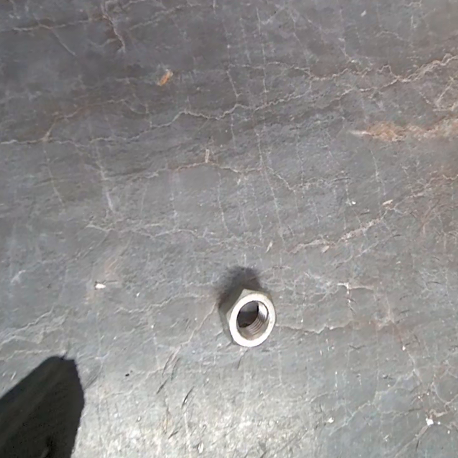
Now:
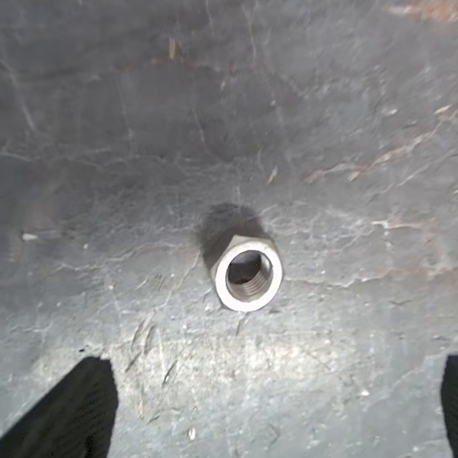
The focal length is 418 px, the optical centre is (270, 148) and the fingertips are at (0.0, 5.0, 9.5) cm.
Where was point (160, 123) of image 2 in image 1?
[195, 207]
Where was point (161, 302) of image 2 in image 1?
[186, 340]
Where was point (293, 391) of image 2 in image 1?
[277, 415]
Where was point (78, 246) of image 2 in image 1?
[133, 294]
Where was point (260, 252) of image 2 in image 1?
[260, 302]
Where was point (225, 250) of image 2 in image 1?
[237, 299]
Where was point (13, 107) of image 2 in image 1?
[100, 193]
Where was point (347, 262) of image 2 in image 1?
[319, 314]
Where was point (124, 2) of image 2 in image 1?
[179, 125]
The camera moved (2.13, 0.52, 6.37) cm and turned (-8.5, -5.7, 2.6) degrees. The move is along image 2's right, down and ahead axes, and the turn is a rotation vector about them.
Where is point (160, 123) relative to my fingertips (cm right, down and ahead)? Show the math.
In image 1: (195, 207)
Lens distortion: small
Corrected for the turn = (195, 207) rotated by (8.5, 5.7, -2.6) degrees = (239, 147)
Disparity in x = 239 − 160 = 79 px
Pixels from centre = 239 − 270 = -31 px
Depth = (focal length × move right − pixels from centre × move ahead) ÷ disparity = (418 × 2.13 − (-31) × 6.37) ÷ 79 = (890.34 − (-197.47)) ÷ 79 = 1087.81 ÷ 79 = 13.8 cm
Right of the camera = (x − centre x) × depth ÷ focal length = (160 − 270) × 13.8 ÷ 418 = -3.6 cm
Down from the camera = (y − centre y) × depth ÷ focal length = (123 − 148) × 13.8 ÷ 418 = -0.8 cm
From the fingertips = (right, down, depth) − fingertips = (-3.6, -0.8, 13.8) − (0.0, 5.0, 9.5) = (-3.6, -5.8, 4.3) cm
Would closing now pinch that exact spot? no
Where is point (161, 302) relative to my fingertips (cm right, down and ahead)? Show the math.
In image 1: (186, 340)
Lens distortion: small
Corrected for the turn = (186, 340) rotated by (8.5, 5.7, -2.6) degrees = (239, 270)
Disparity in x = 239 − 161 = 78 px
Pixels from centre = 239 − 270 = -31 px
Depth = (focal length × move right − pixels from centre × move ahead) ÷ disparity = (418 × 2.13 − (-31) × 6.37) ÷ 78 = (890.34 − (-197.47)) ÷ 78 = 1087.81 ÷ 78 = 13.9 cm
Right of the camera ≈ -3.6 cm
Down from the camera ≈ 4.8 cm
From the fingertips = (right, down, depth) − fingertips = (-3.6, 4.8, 13.9) − (0.0, 5.0, 9.5) = (-3.6, -0.2, 4.4) cm
Would closing now pinch that exact spot? no
